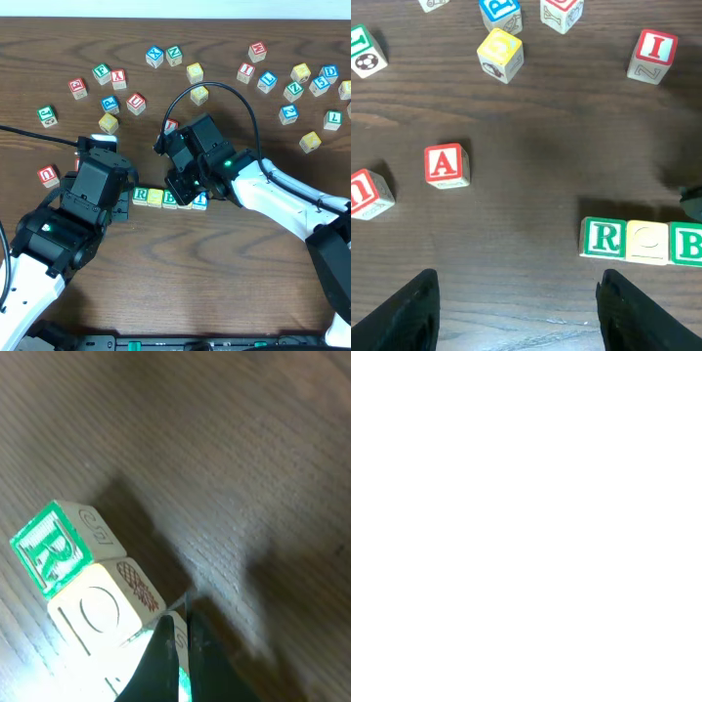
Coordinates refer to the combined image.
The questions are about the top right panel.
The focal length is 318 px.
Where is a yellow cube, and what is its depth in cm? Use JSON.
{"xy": [500, 54], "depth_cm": 27.3}
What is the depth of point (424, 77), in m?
0.31
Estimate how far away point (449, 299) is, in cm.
26.0
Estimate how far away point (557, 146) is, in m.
0.28
